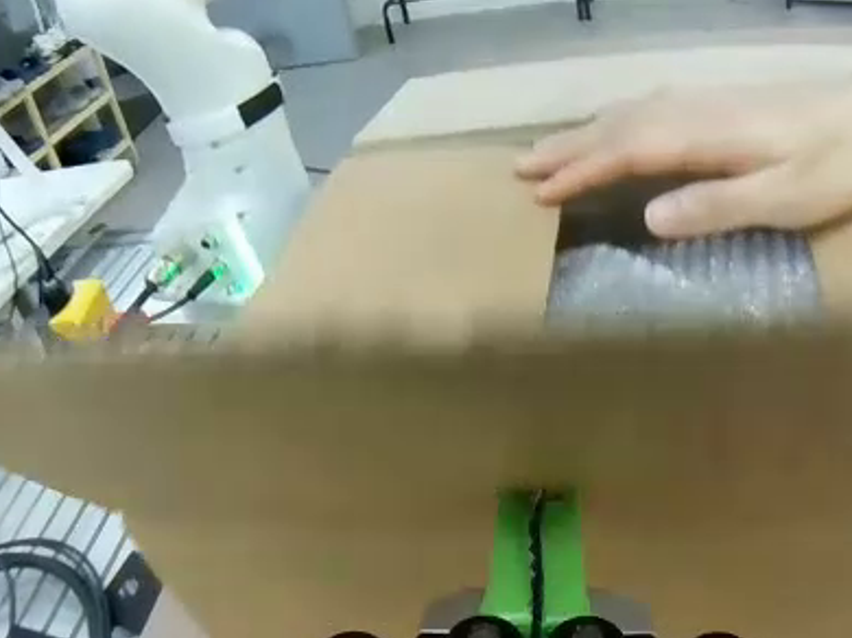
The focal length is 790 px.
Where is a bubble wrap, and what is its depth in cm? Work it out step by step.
Pixel: (739, 278)
Opposite edges: (553, 281), (815, 276)
Span in pixels = √((815 − 553)² + (281 − 276)²) = 262 px
True span ≈ 9.4 cm
Depth = focal length × true span ÷ span in pixels = 790 × 9.4 ÷ 262 = 28.3 cm
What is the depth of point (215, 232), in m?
0.73
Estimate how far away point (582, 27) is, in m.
3.48
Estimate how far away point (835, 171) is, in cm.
28.0
